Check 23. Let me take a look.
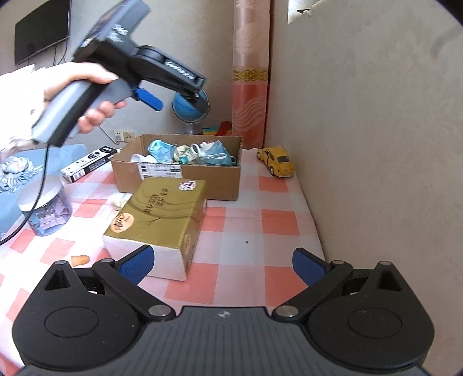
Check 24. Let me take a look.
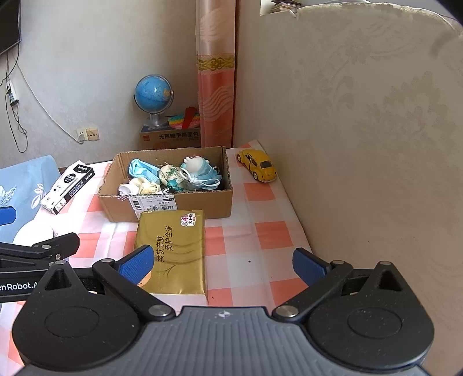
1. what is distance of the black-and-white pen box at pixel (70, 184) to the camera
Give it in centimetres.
~41.7 centimeters
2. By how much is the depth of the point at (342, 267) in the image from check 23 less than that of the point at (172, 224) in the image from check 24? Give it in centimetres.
20.6 centimeters
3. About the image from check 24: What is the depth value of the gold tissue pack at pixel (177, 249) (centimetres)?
~25.9 centimeters
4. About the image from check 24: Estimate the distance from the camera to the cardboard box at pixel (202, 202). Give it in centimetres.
~34.2 centimeters
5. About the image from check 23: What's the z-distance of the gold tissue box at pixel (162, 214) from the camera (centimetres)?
~23.8 centimeters
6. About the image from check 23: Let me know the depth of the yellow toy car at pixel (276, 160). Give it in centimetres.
~42.8 centimeters
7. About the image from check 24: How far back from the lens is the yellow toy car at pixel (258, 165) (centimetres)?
~44.8 centimeters
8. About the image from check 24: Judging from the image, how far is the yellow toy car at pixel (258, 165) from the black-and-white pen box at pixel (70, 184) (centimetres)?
~44.3 centimeters
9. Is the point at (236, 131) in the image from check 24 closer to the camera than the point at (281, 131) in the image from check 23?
no
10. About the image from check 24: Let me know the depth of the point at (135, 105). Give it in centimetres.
~114.3 centimeters
